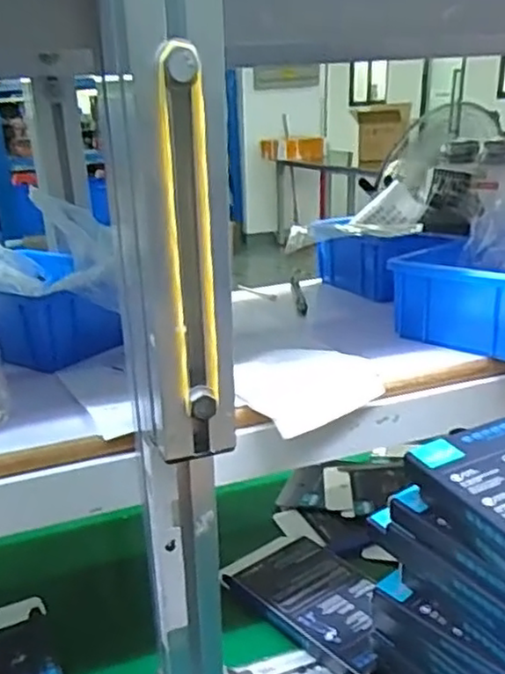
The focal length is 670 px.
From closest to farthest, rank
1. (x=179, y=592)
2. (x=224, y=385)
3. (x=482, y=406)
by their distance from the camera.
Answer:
(x=224, y=385)
(x=179, y=592)
(x=482, y=406)

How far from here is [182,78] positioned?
28.9cm

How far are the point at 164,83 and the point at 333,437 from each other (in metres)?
0.277

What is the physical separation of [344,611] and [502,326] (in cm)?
26.5

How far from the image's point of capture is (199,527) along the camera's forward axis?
16.21 inches

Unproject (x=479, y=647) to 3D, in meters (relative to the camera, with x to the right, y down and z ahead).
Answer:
(0.134, 0.183, 0.383)

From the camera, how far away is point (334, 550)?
656mm

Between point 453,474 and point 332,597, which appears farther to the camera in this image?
point 332,597

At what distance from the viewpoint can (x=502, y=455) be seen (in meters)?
0.388

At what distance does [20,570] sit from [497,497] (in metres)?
0.505

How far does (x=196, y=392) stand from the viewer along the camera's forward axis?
337 millimetres

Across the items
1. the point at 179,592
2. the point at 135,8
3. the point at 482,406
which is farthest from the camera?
the point at 482,406

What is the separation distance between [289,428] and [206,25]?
0.815 ft

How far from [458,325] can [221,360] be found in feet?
0.875

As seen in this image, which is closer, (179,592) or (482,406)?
(179,592)

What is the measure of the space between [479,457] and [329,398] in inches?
4.58

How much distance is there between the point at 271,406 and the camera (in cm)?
45.6

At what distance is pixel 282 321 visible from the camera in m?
0.666

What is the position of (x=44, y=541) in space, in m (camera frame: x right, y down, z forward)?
(-0.220, 0.216, 0.673)

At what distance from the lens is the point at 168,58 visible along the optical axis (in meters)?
0.288

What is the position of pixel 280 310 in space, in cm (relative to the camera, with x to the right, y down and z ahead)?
(2.6, -2.3, 66.6)

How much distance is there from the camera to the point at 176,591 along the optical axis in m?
0.419

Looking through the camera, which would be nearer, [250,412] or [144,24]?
[144,24]
